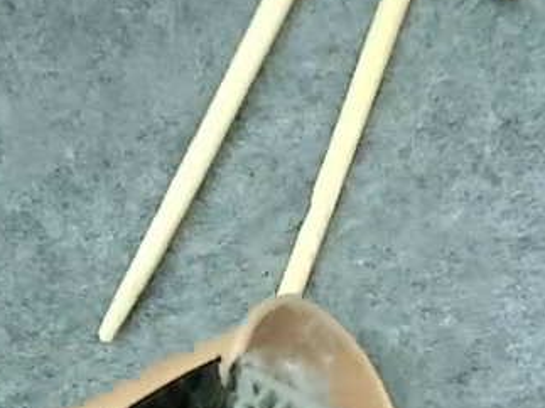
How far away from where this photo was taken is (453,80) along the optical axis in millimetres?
163

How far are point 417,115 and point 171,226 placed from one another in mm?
59

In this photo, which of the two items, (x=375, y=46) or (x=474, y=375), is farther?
(x=474, y=375)

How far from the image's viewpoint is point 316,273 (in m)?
0.179

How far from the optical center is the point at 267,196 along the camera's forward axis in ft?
0.564

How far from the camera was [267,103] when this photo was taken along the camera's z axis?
0.539 ft

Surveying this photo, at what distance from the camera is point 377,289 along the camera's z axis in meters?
0.181

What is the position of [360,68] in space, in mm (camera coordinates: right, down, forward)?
(18, -28, 160)

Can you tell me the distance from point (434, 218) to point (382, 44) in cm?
4.2

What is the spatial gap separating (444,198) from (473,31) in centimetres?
3.6

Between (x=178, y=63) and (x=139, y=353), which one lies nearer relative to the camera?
(x=178, y=63)

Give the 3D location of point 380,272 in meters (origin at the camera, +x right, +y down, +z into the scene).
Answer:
(0.025, 0.016, 0.179)

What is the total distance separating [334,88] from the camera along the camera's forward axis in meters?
0.163

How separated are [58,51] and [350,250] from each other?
7.7 cm

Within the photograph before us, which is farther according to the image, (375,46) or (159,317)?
(159,317)

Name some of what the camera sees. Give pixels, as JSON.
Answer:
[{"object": "paper cup", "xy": [324, 348]}]

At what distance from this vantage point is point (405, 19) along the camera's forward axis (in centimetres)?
15.9

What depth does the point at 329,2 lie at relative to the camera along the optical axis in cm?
15.7
